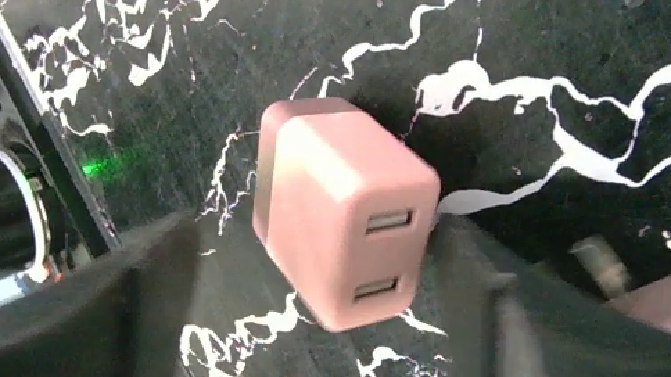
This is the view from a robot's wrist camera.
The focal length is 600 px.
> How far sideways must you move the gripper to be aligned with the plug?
8 mm right.
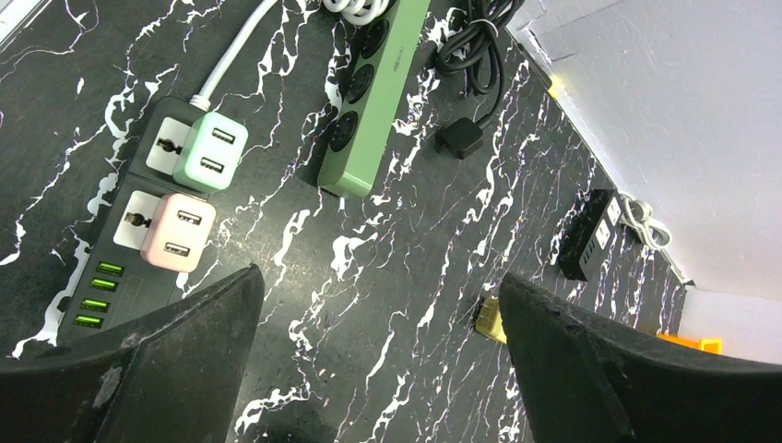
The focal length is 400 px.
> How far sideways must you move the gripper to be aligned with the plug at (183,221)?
105 mm left.
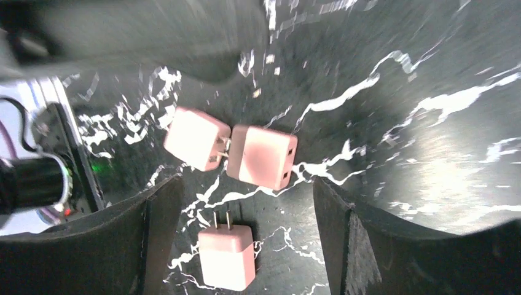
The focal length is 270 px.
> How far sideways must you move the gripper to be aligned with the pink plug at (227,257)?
19 mm left.
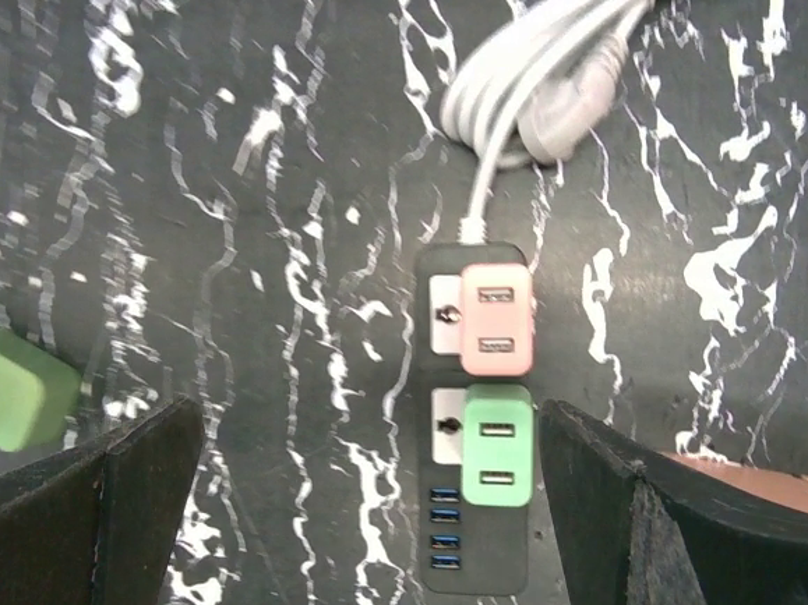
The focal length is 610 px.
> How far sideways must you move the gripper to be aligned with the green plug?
45 mm right.
